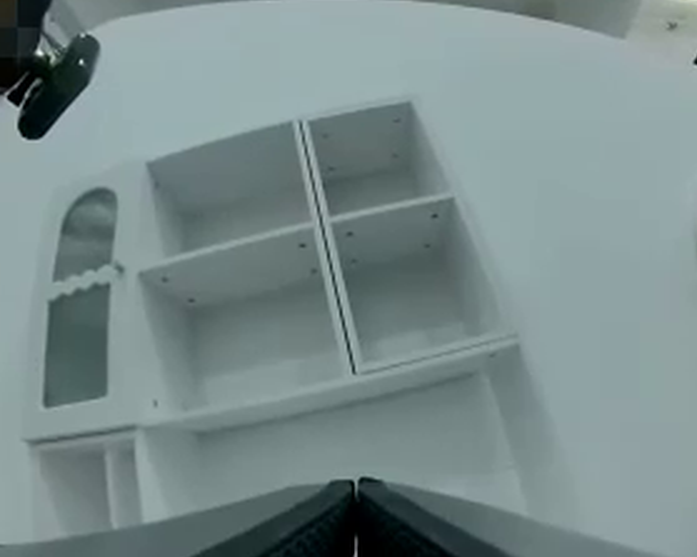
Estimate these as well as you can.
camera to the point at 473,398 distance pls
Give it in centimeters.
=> 81.0 centimeters
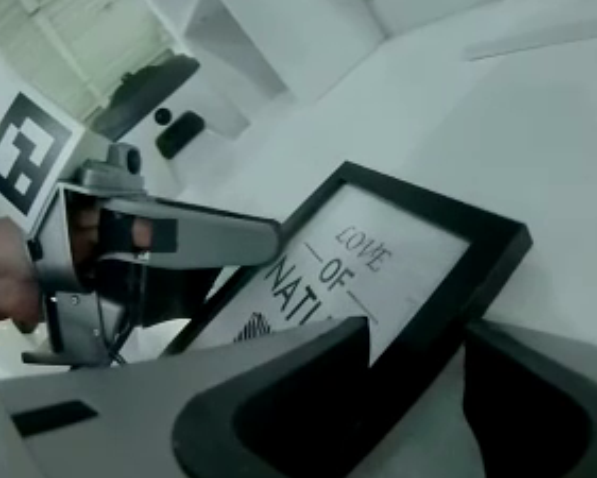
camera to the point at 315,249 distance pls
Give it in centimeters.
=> 18.8 centimeters
